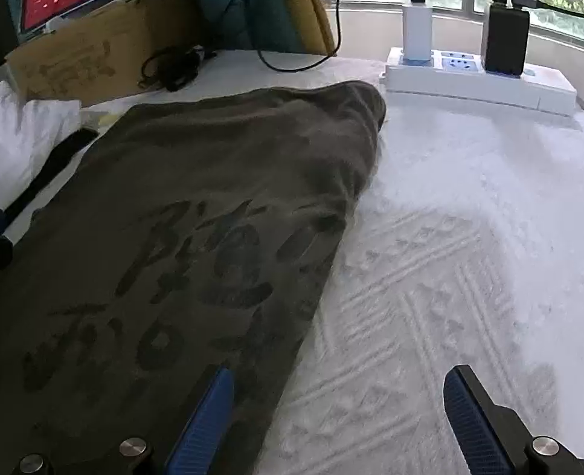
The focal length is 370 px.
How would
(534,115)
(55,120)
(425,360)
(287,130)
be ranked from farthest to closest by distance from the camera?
1. (55,120)
2. (534,115)
3. (287,130)
4. (425,360)

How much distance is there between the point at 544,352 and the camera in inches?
5.00

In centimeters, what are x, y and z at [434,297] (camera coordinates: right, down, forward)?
(6.4, 2.6, 15.9)

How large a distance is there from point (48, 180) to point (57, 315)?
0.707ft

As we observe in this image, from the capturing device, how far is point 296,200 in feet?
0.65

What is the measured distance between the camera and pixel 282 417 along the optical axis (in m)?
0.13

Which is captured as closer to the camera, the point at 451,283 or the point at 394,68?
the point at 451,283

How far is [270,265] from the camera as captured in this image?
17.4cm

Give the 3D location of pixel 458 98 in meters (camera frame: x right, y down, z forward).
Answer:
(0.150, -0.134, 0.306)

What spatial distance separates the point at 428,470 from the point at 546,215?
6.37 inches

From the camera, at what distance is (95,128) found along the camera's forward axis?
0.38m

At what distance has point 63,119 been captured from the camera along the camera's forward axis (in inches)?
13.21

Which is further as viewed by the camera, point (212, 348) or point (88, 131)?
point (88, 131)

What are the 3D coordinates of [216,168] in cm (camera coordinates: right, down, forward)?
(-5.0, -4.5, 23.8)

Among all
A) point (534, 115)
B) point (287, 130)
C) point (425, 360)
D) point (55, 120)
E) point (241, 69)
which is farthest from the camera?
point (241, 69)

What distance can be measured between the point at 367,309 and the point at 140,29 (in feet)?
1.35

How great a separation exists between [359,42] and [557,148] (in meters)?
1.75

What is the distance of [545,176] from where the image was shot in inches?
8.27

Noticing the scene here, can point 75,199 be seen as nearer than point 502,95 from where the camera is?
Yes

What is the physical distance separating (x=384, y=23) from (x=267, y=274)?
1854 millimetres

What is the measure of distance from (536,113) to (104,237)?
0.36m

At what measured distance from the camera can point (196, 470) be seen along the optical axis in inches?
3.08

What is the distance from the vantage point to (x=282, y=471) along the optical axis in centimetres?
11.6
